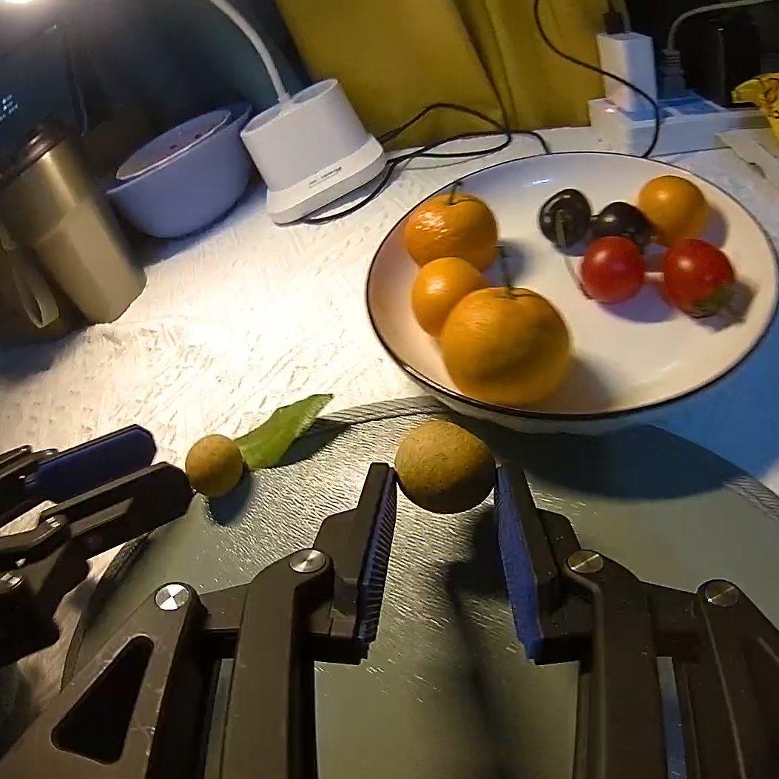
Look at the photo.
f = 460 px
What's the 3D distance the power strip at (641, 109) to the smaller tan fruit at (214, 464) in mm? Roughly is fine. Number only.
333
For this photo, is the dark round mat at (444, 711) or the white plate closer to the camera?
dark round mat
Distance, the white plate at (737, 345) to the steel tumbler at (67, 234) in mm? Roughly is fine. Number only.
396
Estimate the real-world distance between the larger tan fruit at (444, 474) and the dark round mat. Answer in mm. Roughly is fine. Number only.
71
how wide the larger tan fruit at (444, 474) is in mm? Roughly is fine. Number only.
27
